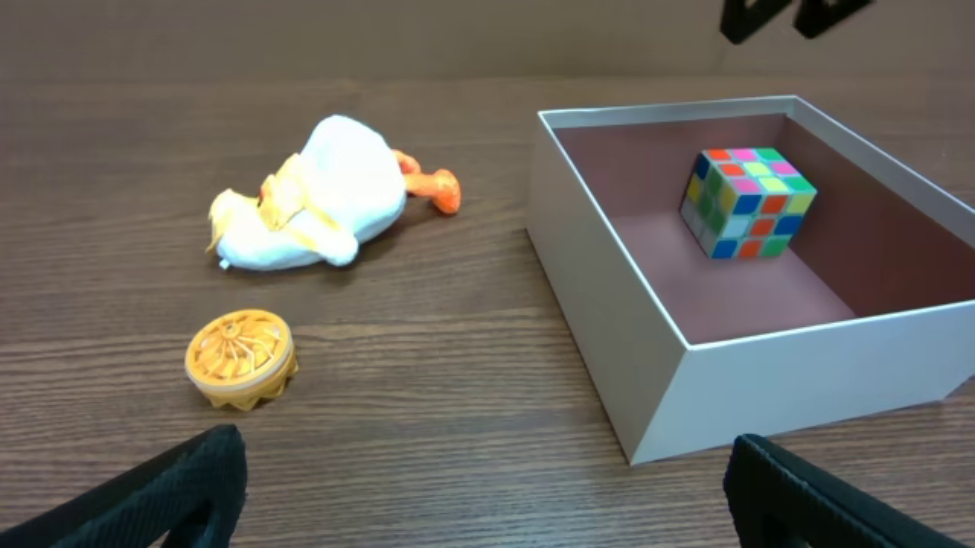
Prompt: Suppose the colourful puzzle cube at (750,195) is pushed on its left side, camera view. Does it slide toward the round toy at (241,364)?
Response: No.

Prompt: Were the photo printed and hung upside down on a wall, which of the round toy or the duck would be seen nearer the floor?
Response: The duck.

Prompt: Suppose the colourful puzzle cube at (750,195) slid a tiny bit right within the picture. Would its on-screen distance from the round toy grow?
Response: Yes.

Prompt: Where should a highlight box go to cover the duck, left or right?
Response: Left.

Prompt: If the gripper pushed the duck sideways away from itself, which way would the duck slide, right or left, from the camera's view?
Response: Left.

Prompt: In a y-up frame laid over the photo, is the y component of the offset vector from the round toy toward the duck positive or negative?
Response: Positive.

